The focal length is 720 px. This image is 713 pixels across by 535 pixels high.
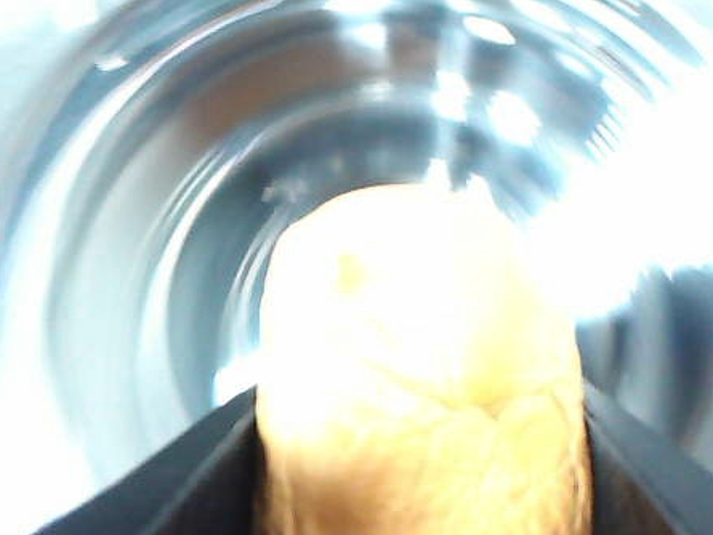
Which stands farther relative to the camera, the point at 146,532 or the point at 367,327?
the point at 367,327

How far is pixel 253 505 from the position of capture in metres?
0.109

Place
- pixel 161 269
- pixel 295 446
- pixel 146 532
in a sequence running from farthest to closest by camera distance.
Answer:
1. pixel 161 269
2. pixel 295 446
3. pixel 146 532

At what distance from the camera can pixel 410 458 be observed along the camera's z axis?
0.311ft

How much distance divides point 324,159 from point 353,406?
7.95 inches

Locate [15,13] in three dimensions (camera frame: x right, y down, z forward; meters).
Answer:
(-0.170, -0.127, 0.373)

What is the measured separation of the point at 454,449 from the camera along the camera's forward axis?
95mm

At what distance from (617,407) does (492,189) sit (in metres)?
0.183

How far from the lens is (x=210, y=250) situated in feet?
0.949

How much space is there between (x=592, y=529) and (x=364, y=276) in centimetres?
4.8

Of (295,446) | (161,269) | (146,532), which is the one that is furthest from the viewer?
(161,269)

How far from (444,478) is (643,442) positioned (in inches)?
1.10

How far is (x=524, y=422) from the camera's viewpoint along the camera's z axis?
0.324 feet

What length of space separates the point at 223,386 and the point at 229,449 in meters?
0.193

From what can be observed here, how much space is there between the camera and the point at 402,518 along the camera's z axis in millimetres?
93

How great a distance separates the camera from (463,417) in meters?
0.097

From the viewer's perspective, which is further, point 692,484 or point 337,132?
point 337,132

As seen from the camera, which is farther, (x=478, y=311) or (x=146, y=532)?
(x=478, y=311)

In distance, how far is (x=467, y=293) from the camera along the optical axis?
0.103 meters

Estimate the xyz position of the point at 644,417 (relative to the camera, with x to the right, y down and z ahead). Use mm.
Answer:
(103, 53, 255)

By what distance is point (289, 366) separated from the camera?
0.105 m

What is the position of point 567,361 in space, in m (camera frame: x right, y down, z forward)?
(0.032, 0.014, 0.108)

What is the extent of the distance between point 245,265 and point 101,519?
0.699ft
